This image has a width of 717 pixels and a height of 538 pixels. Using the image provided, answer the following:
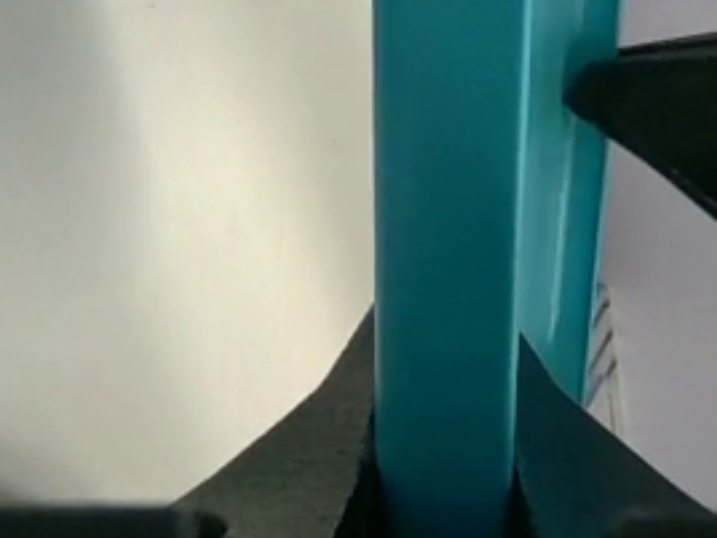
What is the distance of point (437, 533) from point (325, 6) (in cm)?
36.9

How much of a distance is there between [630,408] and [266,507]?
31.30 inches

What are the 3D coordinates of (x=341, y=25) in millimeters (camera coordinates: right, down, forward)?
(-7, -104, 443)

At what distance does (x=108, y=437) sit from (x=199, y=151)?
10.3 cm

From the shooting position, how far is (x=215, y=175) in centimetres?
38.9

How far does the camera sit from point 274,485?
0.083m

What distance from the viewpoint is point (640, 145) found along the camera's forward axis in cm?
25.1

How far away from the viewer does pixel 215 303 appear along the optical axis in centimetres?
40.0

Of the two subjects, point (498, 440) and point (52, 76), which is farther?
point (52, 76)

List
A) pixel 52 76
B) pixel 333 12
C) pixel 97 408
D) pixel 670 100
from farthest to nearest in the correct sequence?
pixel 333 12 → pixel 97 408 → pixel 52 76 → pixel 670 100

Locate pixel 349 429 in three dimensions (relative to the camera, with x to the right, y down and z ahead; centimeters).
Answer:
(-0.1, 1.4, 9.6)

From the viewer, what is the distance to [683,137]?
0.246 m

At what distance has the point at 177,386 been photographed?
39.0 cm

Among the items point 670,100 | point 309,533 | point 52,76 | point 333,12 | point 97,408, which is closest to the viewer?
point 309,533

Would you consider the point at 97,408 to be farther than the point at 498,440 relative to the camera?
Yes

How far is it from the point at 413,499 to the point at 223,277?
12.63 inches

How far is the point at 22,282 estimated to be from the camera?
0.324m

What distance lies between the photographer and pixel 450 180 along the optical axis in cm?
7.6

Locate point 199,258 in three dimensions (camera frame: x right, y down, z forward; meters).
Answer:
(-0.057, -0.004, 0.389)

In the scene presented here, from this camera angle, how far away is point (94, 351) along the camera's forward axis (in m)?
0.353

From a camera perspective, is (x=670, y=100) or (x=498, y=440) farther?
(x=670, y=100)

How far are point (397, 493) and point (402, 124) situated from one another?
0.091 ft

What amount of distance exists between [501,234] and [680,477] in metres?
0.833
